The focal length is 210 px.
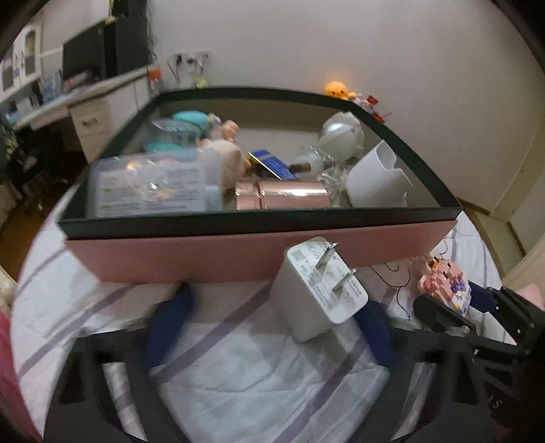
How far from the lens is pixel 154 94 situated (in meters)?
0.948

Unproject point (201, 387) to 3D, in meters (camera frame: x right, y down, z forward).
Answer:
(-0.033, 0.081, 0.077)

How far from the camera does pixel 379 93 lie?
1011mm

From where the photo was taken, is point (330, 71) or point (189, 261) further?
point (330, 71)

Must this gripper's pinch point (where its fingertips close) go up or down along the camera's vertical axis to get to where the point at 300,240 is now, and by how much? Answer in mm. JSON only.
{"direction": "up", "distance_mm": 28}

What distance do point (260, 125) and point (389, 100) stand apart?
131.1cm

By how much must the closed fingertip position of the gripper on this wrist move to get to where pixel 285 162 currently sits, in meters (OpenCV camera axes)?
(0.019, -0.098, 0.077)

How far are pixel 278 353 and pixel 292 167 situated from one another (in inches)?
4.72

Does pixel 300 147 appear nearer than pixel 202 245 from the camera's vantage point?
No

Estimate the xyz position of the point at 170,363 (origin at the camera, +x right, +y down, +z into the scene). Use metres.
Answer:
(-0.050, 0.072, 0.083)

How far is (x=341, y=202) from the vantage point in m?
0.168

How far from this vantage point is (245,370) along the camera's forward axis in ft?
0.287

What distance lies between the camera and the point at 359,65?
898mm

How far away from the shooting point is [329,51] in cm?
85.9

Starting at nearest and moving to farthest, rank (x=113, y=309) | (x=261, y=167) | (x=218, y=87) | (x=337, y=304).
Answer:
(x=337, y=304) → (x=113, y=309) → (x=261, y=167) → (x=218, y=87)

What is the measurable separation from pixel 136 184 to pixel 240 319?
0.311ft

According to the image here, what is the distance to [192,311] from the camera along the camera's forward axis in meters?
0.104

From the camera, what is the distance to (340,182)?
0.604 feet

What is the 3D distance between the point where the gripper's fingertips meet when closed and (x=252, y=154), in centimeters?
10.9

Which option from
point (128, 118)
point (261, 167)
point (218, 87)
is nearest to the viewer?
point (261, 167)

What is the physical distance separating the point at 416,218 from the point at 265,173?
12.1 centimetres

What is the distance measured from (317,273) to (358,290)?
0.065ft

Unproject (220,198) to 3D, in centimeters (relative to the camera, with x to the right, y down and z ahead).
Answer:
(-2.5, -1.4, 10.9)

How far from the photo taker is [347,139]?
0.621 ft

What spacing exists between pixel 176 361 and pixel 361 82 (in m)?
1.444

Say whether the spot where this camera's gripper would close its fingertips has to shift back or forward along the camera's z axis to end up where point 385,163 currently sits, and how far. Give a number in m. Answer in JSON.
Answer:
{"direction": "forward", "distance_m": 0.025}

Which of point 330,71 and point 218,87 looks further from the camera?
point 330,71
